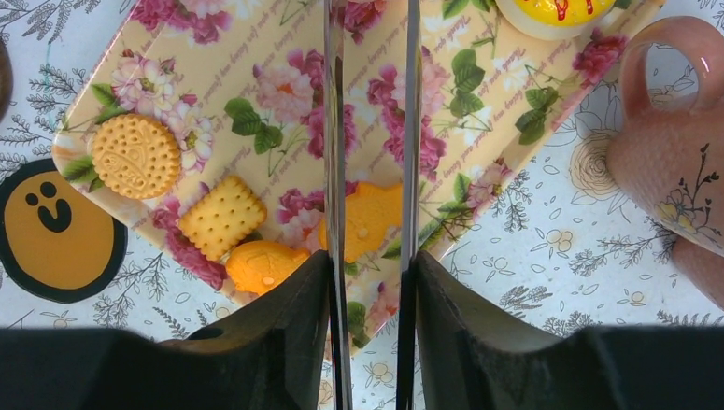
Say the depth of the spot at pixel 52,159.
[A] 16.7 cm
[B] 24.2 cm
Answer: B
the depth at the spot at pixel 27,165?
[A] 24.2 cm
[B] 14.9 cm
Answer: A
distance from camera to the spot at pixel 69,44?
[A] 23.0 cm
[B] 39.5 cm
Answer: A
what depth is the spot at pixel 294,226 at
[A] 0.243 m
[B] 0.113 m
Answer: A
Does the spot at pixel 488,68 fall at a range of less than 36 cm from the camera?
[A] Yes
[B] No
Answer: A
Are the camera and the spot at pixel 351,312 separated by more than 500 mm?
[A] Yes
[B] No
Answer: B
